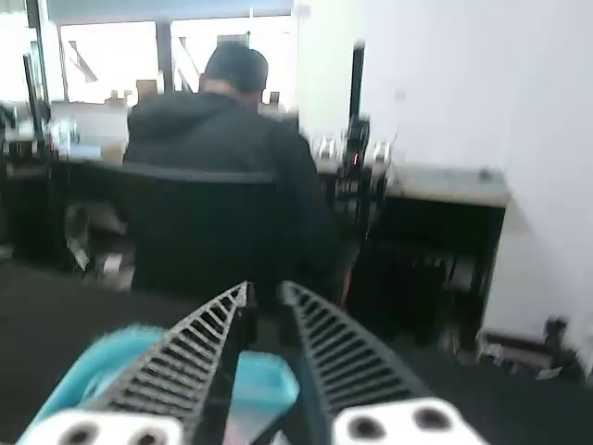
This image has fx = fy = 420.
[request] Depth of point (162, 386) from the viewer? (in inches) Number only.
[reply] 3.6
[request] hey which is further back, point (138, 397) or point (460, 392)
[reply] point (460, 392)
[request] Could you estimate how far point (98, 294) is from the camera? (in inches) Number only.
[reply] 22.7
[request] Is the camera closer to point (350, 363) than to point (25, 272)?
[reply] yes
